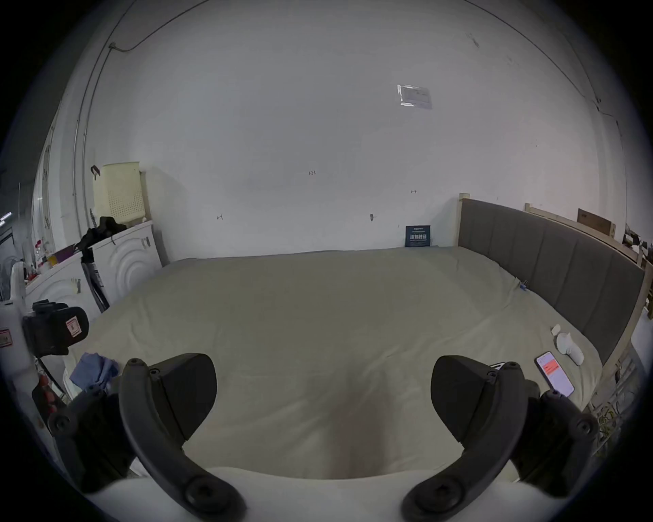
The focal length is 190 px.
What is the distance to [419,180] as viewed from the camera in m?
1.047

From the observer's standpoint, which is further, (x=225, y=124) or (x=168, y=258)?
(x=168, y=258)

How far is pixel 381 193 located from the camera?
42.92 inches

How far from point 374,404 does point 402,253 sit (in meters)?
0.877

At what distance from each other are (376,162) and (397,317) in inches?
35.33

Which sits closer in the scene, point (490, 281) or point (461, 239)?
point (490, 281)

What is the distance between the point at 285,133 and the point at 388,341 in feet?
3.797

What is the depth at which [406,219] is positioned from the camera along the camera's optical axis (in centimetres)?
114.2

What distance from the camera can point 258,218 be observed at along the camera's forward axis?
3.800 feet

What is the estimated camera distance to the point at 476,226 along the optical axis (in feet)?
2.848

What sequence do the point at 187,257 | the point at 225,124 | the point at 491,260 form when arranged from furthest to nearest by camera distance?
the point at 187,257 > the point at 225,124 > the point at 491,260

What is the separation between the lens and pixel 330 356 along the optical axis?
0.423m

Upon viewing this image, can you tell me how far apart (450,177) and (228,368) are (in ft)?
4.817

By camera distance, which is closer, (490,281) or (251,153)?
(490,281)

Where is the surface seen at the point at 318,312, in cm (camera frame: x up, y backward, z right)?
(-15.9, -59.0, -2.6)

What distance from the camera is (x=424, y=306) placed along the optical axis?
559 mm

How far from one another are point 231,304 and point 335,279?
0.422 metres

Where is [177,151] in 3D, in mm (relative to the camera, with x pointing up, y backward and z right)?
(791, -965, -1072)

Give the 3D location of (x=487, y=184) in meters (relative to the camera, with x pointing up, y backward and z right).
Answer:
(0.561, -1.007, 1.165)

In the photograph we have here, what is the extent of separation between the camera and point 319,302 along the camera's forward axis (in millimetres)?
638

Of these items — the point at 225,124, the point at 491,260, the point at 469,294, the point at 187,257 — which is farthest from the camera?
the point at 187,257

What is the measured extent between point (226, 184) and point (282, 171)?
1.276 ft

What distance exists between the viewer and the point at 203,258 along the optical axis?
3.923 ft
